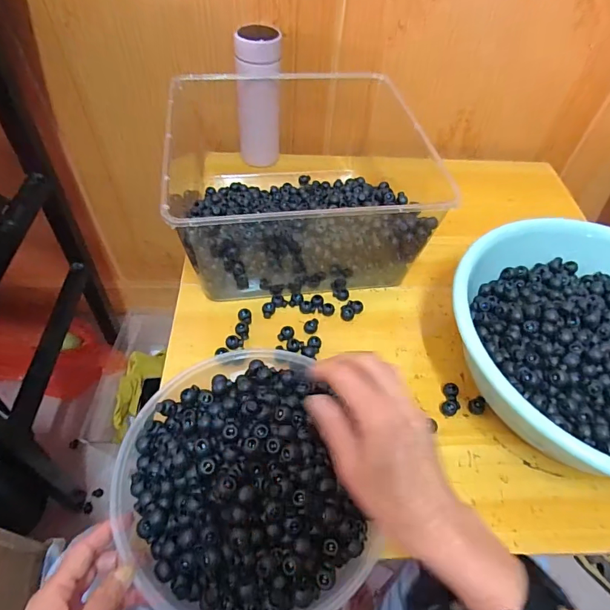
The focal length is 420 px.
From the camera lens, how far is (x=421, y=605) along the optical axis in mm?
278

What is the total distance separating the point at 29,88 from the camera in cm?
61.9

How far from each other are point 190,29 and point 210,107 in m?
0.110

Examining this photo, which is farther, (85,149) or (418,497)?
(85,149)

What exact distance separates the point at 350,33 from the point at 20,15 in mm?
449

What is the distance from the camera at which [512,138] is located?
73.9 centimetres

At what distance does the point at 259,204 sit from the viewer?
573mm

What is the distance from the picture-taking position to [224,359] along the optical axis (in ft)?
1.444

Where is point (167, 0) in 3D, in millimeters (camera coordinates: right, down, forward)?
(-187, -414, 573)

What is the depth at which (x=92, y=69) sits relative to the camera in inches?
25.04

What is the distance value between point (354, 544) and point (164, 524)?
15.1cm

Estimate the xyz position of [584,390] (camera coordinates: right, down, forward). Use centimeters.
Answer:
(25.7, 7.9, 38.7)

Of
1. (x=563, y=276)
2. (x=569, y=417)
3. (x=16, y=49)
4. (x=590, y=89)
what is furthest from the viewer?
(x=590, y=89)

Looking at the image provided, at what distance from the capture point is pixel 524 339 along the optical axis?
0.434m

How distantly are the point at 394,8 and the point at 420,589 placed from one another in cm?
66.6

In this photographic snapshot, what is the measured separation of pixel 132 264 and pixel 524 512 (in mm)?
904

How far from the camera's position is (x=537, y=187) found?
67.2cm

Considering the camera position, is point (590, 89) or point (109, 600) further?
point (590, 89)

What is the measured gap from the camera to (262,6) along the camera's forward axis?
0.567 metres

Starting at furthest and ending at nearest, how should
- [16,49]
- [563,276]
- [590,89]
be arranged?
[590,89], [16,49], [563,276]

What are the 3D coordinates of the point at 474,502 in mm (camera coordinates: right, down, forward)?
(155, 180, 384)

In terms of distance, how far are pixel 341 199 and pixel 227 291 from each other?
20.4 centimetres
